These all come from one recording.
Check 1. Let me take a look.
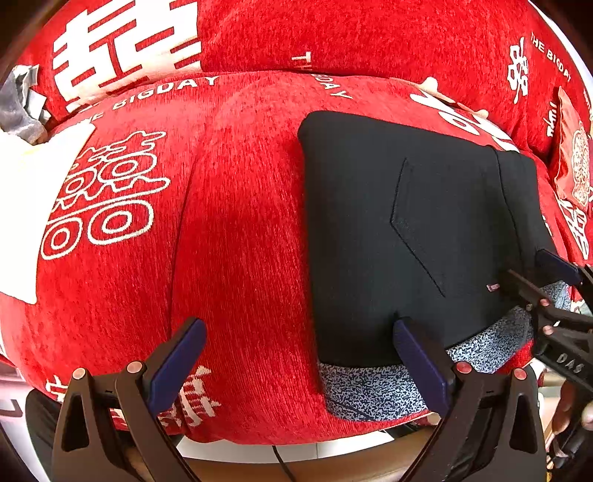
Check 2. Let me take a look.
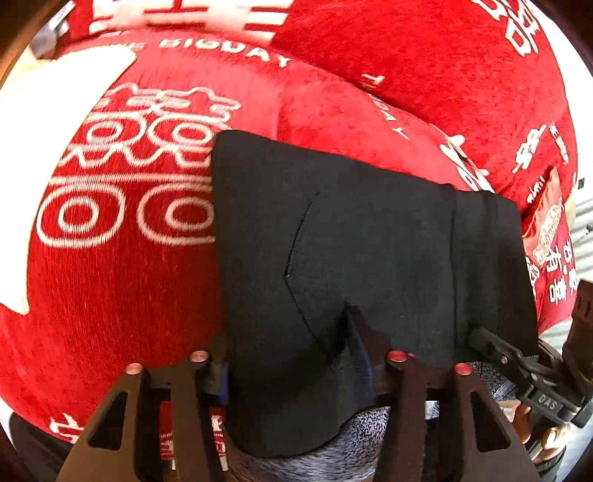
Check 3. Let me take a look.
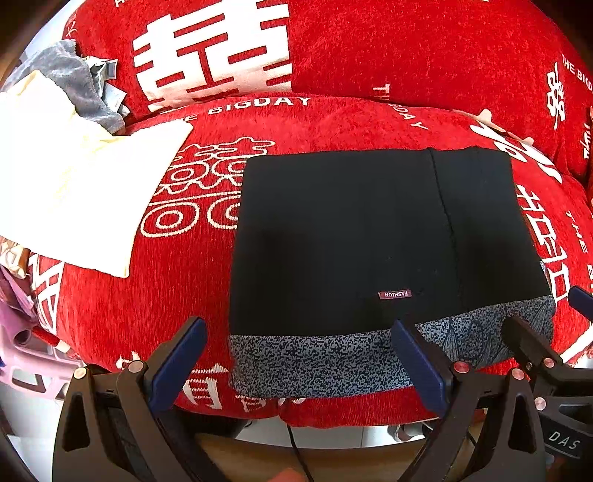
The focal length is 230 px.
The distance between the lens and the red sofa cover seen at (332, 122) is 35.3 cm.
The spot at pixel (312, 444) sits 48.4 cm from the camera.
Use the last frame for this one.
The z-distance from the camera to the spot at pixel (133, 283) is 20.2 cm.
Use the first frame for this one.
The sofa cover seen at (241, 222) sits 18.1 cm from the camera.
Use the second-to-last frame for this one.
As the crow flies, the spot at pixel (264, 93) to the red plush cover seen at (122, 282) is 26.3 cm.
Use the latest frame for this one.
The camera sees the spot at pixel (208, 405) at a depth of 18.5 cm.
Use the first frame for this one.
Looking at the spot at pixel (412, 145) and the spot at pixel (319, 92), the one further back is the spot at pixel (319, 92).
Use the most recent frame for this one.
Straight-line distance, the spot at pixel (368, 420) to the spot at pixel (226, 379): 15.0 cm.
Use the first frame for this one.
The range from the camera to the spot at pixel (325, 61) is 30.2 cm.
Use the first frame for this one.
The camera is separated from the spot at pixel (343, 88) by 30.4 cm.
